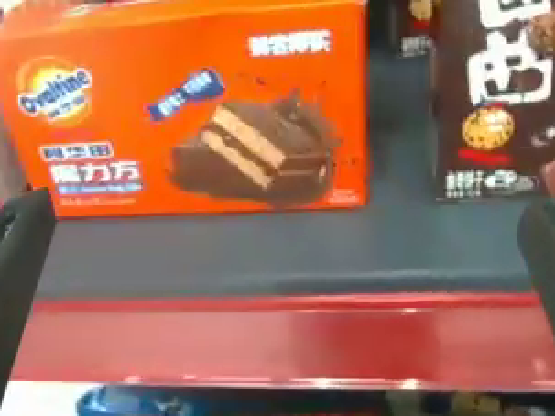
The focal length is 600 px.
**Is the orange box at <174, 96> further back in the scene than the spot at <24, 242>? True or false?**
True

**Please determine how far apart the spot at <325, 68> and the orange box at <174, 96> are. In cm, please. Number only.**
6.7

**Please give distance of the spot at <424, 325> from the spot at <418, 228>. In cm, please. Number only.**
5.2

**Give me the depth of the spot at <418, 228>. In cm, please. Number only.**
28.2

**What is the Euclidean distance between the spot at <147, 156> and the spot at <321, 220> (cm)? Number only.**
8.9

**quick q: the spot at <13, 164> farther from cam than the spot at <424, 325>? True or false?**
True

